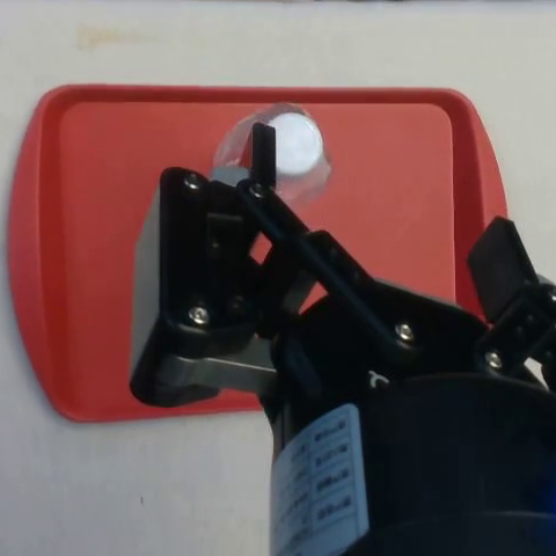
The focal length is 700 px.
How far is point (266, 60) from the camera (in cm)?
57.7
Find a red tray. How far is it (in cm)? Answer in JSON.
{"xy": [414, 191], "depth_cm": 59.9}
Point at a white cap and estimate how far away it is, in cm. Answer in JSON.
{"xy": [298, 133], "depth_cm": 35.3}
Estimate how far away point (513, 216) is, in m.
0.62
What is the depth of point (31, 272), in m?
0.53
